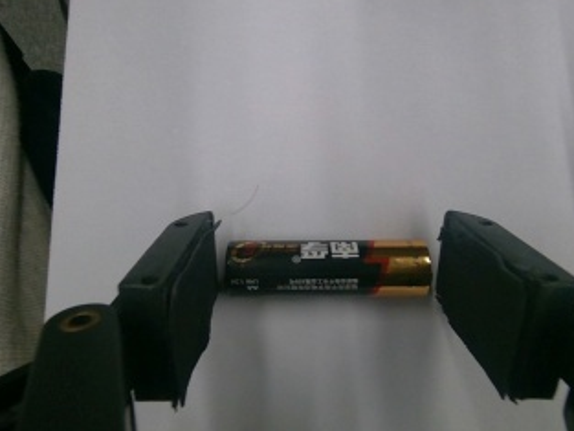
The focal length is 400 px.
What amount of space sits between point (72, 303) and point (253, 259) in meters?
0.054

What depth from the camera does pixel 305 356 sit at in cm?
10.4

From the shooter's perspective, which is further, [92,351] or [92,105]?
[92,105]

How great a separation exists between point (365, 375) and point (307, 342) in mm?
17

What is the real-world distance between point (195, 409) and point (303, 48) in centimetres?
10.6

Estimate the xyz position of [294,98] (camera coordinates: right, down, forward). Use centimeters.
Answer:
(0.2, -3.4, 11.7)

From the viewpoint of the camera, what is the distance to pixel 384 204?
4.37 inches

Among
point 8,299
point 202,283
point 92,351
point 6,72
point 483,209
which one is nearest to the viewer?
point 92,351

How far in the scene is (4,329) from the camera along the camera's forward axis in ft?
0.421

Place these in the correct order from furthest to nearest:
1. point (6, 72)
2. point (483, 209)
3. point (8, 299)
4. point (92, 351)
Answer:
point (6, 72), point (8, 299), point (483, 209), point (92, 351)

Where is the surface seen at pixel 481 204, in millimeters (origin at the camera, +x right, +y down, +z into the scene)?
(54, -3, 111)

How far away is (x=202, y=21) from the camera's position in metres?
0.122

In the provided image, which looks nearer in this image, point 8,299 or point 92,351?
point 92,351

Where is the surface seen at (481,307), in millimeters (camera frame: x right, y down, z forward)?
(37, 17, 75)

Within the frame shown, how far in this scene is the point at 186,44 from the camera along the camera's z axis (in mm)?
120

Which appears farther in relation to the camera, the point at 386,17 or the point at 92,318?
the point at 386,17

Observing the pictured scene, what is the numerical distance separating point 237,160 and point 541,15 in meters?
0.103

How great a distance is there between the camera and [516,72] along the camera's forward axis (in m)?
0.117

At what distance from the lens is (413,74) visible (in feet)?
0.385

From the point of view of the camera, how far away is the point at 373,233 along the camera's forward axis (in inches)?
4.32

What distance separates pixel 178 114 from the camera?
0.117 metres

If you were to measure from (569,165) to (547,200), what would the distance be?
0.013 metres

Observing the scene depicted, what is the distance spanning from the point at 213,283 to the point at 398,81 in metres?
0.078
